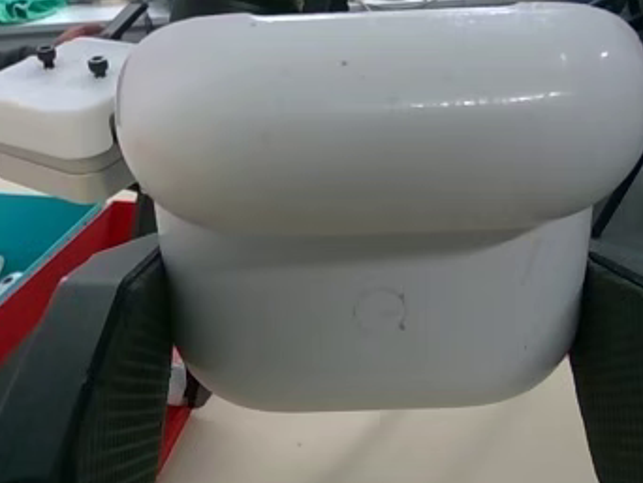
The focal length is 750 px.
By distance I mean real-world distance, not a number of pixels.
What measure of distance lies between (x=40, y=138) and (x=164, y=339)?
0.475ft

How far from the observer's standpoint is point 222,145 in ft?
0.236

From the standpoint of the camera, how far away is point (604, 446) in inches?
3.39

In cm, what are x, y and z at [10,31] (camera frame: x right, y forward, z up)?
(-53.7, 125.5, 36.4)

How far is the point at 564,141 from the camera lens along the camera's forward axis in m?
0.072

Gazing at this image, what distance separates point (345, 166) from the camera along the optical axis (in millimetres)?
72

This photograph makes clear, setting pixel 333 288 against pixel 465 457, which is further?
pixel 465 457

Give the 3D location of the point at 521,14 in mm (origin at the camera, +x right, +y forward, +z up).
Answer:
(21, 76, 24)

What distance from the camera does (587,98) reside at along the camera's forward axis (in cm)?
7.2

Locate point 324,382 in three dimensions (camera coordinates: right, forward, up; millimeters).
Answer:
(0, 90, -17)

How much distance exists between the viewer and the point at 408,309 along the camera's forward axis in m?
0.084

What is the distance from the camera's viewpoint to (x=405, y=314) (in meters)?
0.085

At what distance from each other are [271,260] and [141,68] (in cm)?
2.5

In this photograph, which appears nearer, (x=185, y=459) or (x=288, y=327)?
(x=288, y=327)

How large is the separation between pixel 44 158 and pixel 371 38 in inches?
6.74

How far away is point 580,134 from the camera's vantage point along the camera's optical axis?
0.235ft

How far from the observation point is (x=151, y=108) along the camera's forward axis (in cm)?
7.4

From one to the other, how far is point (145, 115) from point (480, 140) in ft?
0.109

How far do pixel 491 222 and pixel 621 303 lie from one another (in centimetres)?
1.9

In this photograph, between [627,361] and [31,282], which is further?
[31,282]
